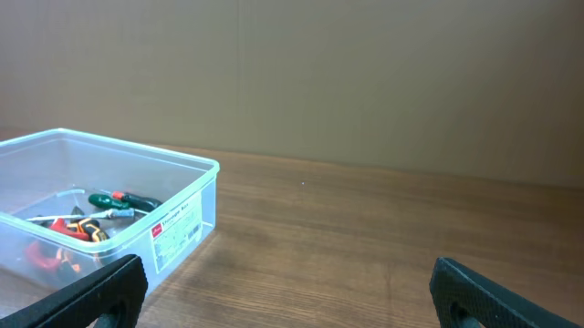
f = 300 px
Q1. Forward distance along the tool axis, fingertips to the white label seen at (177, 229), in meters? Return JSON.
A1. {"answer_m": 0.184}

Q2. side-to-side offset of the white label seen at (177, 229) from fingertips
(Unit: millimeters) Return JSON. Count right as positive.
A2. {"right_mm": -120}

